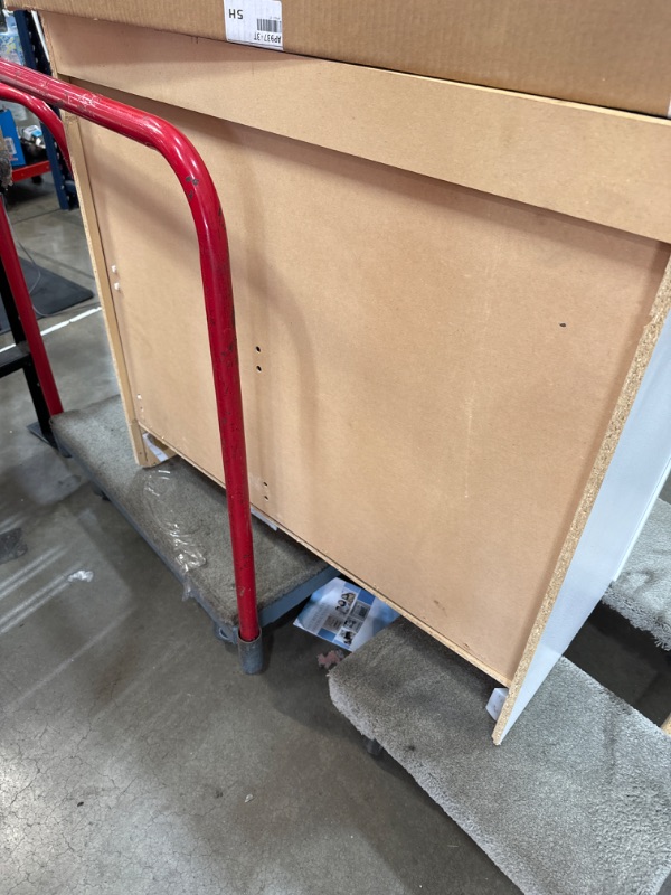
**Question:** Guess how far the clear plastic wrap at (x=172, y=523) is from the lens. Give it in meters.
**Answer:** 1.468 meters, roughly.

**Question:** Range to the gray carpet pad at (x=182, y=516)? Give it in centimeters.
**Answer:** Approximately 148.4 centimeters.

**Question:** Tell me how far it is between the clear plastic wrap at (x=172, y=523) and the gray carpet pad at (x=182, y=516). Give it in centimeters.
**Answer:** Straight line: 2.4 centimeters.

